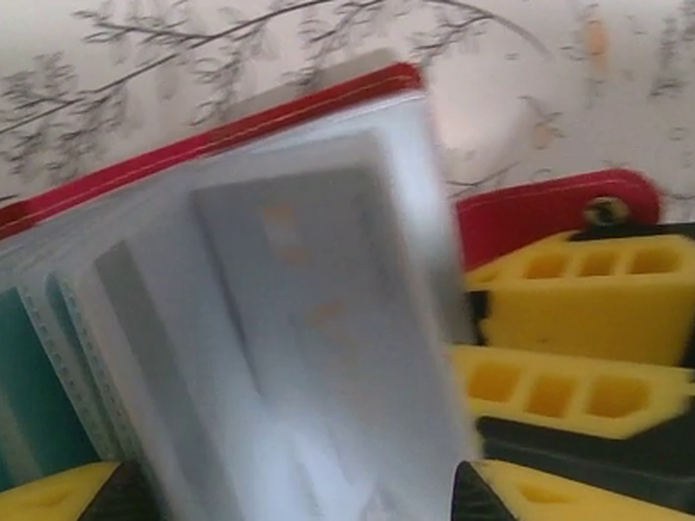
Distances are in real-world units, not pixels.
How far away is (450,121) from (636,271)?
0.198 feet

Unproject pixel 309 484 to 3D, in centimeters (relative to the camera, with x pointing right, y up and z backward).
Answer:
(-0.8, -4.5, -13.3)

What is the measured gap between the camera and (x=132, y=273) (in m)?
0.097

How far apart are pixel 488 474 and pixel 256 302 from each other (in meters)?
0.050

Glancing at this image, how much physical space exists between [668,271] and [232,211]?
0.100m

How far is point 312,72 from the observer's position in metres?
0.155

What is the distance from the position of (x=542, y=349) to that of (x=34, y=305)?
4.73 inches

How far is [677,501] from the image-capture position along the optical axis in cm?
10.5

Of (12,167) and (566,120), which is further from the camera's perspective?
(566,120)

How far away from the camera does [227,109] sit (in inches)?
5.58

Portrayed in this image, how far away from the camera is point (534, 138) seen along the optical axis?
8.03 inches

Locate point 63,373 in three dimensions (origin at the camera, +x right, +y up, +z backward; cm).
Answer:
(-4.0, -1.6, -8.9)

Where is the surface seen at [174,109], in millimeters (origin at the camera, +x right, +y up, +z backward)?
(-36, 31, -134)

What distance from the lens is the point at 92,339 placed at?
0.282 ft

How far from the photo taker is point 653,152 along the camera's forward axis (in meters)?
0.244

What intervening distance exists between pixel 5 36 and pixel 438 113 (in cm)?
10.8

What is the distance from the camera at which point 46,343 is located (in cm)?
8.8

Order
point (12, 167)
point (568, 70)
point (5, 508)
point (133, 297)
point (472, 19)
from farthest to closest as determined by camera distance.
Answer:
point (568, 70)
point (472, 19)
point (12, 167)
point (133, 297)
point (5, 508)

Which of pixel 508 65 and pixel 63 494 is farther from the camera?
pixel 508 65

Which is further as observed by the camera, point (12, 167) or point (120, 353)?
point (12, 167)

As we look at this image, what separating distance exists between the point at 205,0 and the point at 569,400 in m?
0.108

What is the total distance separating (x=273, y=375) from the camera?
122mm

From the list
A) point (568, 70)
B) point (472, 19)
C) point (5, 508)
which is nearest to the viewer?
point (5, 508)
